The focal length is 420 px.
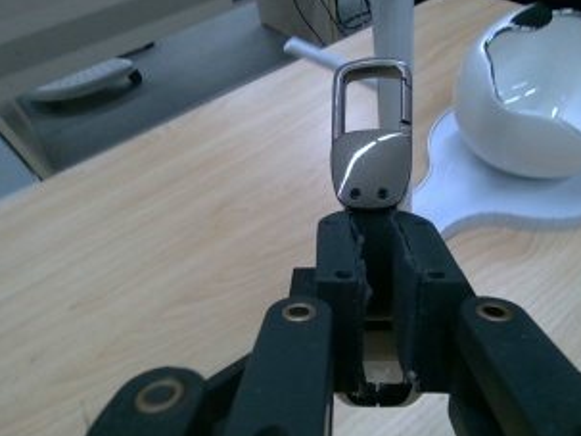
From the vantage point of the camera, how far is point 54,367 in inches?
11.89

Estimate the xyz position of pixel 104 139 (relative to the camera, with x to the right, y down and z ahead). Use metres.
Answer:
(-0.676, -0.288, 1.597)

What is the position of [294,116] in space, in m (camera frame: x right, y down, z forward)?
(0.005, -0.110, 0.456)

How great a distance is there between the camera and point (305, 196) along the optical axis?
1.205 ft

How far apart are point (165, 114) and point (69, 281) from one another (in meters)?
1.394

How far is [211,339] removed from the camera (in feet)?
0.957

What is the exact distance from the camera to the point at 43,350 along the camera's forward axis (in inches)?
12.35

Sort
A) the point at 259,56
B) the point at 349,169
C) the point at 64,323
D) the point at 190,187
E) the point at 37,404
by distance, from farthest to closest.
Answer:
the point at 259,56 > the point at 190,187 > the point at 64,323 > the point at 37,404 > the point at 349,169

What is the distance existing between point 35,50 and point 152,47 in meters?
0.914

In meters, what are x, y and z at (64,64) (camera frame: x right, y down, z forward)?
(-0.663, -0.453, 1.296)

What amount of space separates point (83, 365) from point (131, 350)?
0.033 m

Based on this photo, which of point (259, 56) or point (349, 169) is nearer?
point (349, 169)

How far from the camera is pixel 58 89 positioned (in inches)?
67.38

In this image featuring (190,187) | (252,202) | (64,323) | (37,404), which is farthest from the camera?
(190,187)

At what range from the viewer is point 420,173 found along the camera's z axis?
36.0 centimetres

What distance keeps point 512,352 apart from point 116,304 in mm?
319

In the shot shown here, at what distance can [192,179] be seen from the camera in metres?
0.412

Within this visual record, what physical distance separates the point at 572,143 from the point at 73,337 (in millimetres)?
370

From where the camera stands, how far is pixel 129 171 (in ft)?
1.443

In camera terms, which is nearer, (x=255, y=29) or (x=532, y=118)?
(x=532, y=118)

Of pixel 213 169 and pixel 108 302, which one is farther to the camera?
pixel 213 169

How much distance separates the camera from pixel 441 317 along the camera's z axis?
3.02 inches

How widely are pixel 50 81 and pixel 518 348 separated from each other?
1.503 meters
